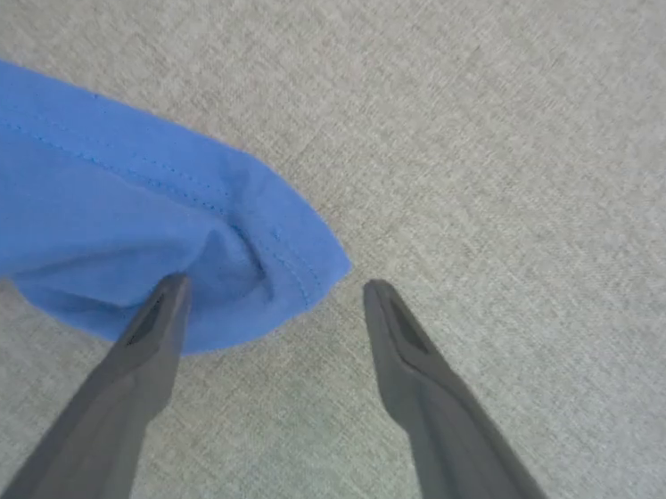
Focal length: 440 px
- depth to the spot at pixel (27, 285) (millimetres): 98
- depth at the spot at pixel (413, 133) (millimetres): 133
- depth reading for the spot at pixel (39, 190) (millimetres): 94
